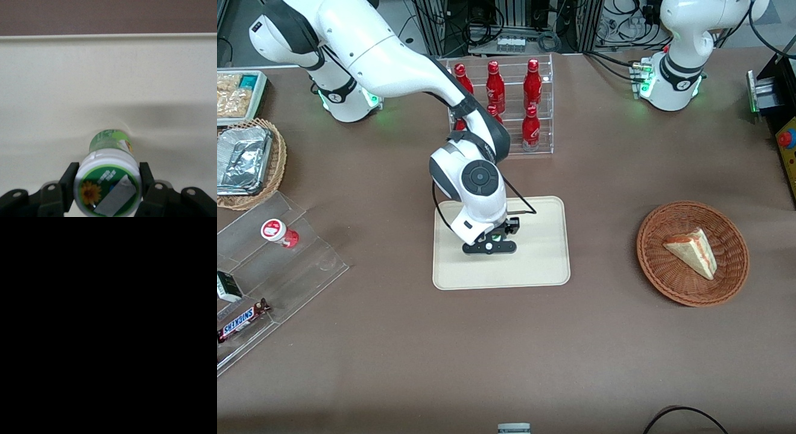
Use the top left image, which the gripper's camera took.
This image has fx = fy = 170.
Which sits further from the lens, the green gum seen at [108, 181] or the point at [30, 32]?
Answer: The point at [30, 32], by depth.
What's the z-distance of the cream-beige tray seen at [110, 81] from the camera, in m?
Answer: 0.204 m from the camera.
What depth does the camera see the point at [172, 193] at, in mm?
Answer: Somewhere near 102 mm.
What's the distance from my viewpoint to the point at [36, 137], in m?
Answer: 0.221 m.
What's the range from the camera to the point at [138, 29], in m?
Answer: Its depth is about 0.193 m.
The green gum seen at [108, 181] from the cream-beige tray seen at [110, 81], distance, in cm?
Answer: I'd say 11.4 cm.
